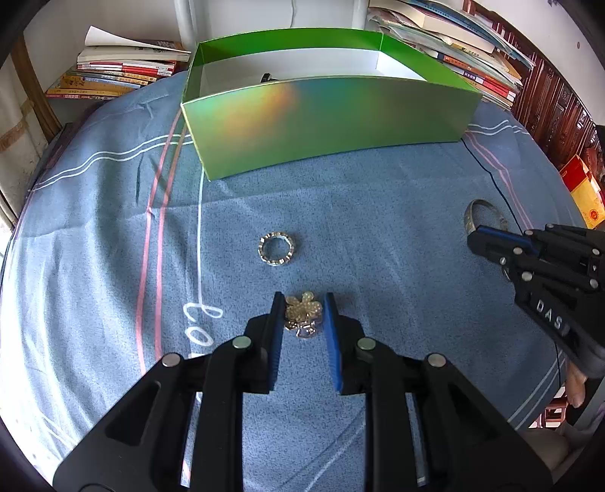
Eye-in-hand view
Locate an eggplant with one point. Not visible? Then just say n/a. n/a
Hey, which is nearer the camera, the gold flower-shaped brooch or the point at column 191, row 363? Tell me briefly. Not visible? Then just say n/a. The point at column 191, row 363 sits closer.
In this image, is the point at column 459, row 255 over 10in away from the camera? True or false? false
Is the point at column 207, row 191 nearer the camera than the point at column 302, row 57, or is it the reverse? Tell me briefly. The closer one is the point at column 207, row 191.
